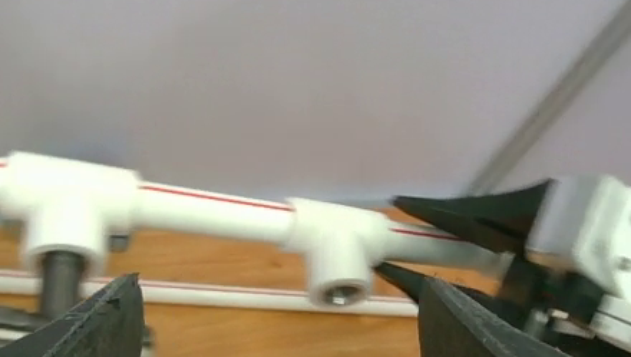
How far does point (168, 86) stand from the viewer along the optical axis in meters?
0.704

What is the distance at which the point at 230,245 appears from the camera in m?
0.839

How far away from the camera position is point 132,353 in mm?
130

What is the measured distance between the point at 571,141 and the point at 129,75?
70.0cm

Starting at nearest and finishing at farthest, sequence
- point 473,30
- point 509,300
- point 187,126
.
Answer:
point 509,300 → point 187,126 → point 473,30

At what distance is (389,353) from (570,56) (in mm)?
532

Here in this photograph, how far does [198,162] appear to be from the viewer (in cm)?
81.7

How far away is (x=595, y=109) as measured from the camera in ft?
3.208

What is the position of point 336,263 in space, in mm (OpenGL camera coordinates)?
(11, -46, -338)

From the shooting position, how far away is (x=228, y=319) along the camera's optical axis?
75.8 cm

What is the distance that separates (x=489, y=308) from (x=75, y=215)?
202mm

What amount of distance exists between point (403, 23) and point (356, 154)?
231mm

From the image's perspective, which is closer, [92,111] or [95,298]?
[95,298]

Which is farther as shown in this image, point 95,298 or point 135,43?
point 135,43

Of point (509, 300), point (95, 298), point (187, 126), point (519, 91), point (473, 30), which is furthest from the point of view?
point (519, 91)

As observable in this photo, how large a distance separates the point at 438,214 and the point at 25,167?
9.07 inches

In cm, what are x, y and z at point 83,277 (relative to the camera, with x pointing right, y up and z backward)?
(-10.9, -4.7, -28.4)

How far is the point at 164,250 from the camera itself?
0.788 m

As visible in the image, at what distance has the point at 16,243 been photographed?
70.4 centimetres

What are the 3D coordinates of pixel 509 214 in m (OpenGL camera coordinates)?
(0.102, -0.019, -0.330)

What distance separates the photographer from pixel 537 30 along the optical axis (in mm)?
892

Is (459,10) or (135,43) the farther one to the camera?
(459,10)

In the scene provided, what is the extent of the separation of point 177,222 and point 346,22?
47.8 centimetres
